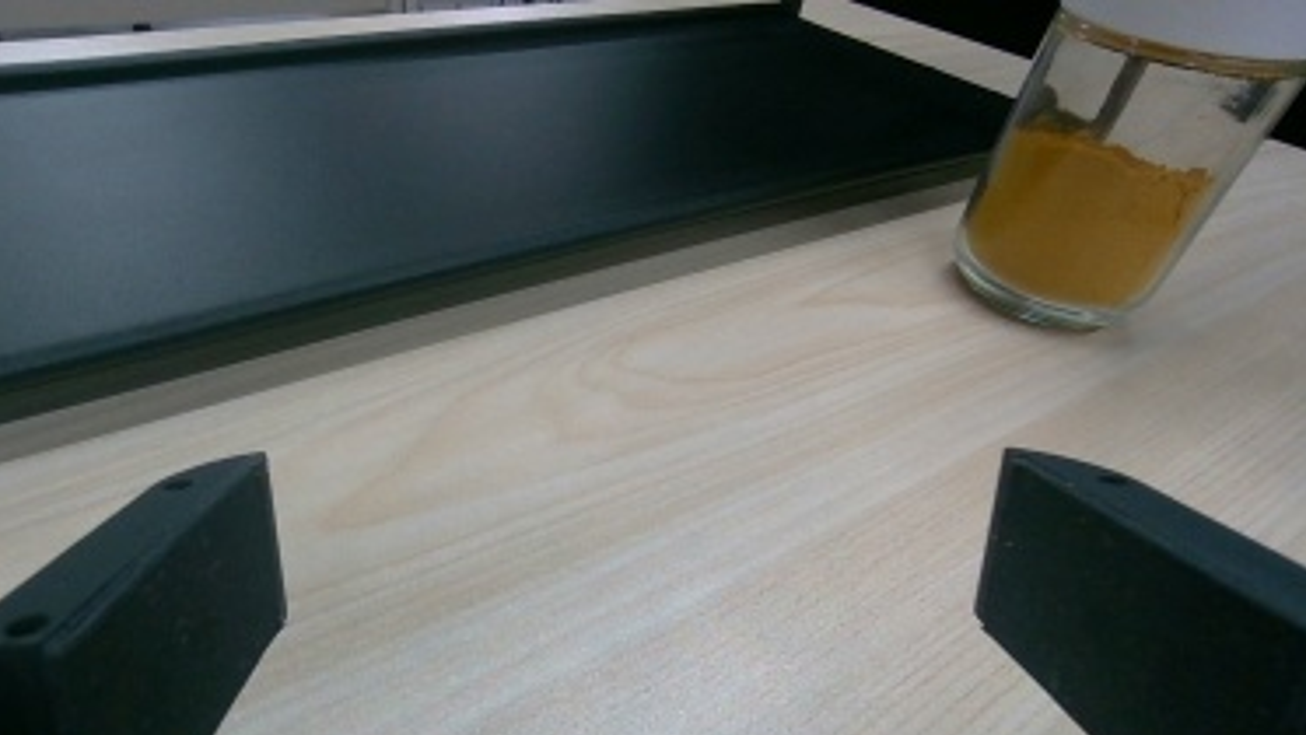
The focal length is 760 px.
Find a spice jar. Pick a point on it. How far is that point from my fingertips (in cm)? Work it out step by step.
Where the fingertips would meet: pixel (630, 470), depth ≈ 11.4 cm
Spice jar: pixel (1167, 78), depth ≈ 16.8 cm
Ahead = object depth - fingertip depth = 16.8 - 11.4 = 5.4 cm
Right of the fingertips ≈ 12.5 cm
Down from the fingertips ≈ -8.4 cm
Distance = sqrt(ahead^2 + right^2 + down^2) = sqrt(5.4^2 + 12.5^2 + (-8.4)^2) = 16.0 cm
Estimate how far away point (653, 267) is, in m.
0.214
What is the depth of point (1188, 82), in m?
0.167
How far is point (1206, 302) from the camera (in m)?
0.229
